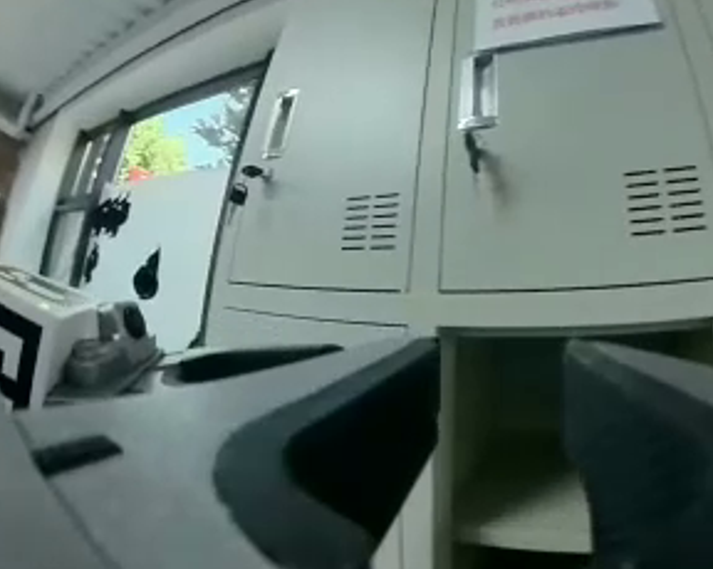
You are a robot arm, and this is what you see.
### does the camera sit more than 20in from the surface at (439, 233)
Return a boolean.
false

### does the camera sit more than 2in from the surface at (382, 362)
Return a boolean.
true

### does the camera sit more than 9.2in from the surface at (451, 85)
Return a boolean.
true

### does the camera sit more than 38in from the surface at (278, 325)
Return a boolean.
false

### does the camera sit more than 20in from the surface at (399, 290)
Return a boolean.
false

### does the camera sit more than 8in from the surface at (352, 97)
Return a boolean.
true

